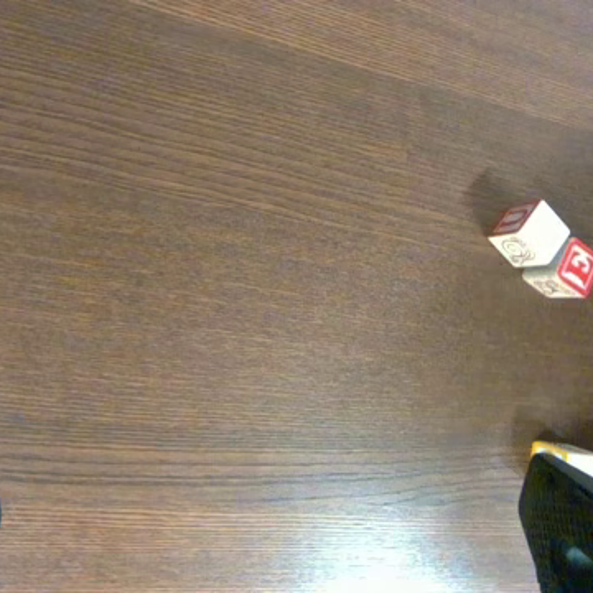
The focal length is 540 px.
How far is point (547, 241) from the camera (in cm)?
34.0
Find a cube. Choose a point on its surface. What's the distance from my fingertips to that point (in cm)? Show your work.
Where the fingertips would meet: pixel (257, 487), depth: about 9.5 cm
Cube: pixel (531, 233), depth: about 33.7 cm
Forward = object depth - fingertip depth = 33.7 - 9.5 = 24.2 cm
Right of the fingertips: about 17.1 cm
Down from the fingertips: about -7.5 cm
Straight-line distance = sqrt(forward^2 + right^2 + down^2) = sqrt(24.2^2 + 17.1^2 + (-7.5)^2) = 30.6 cm
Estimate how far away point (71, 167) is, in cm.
28.8
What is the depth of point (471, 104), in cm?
36.1
